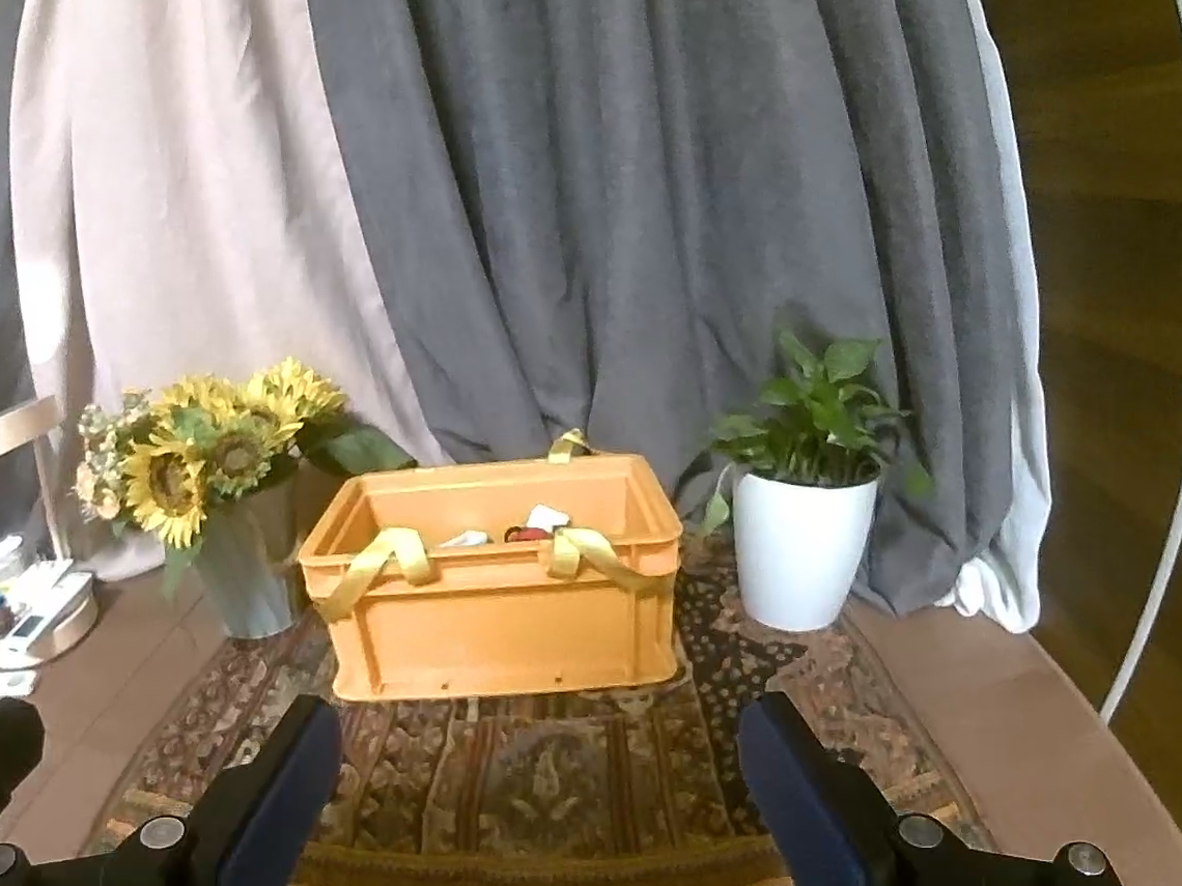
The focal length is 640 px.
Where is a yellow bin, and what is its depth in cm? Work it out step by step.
Position in the image: (491, 622)
Opposite edges: (309, 592), (677, 566)
Size in the image = √((677 - 309)² + (592 - 566)²) = 369 px
True size ≈ 27.9 cm
Depth = focal length × true size / size in the image = 640 × 27.9 / 369 = 48.4 cm
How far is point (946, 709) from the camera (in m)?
0.447
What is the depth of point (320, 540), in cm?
49.1
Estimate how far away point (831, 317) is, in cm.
54.4
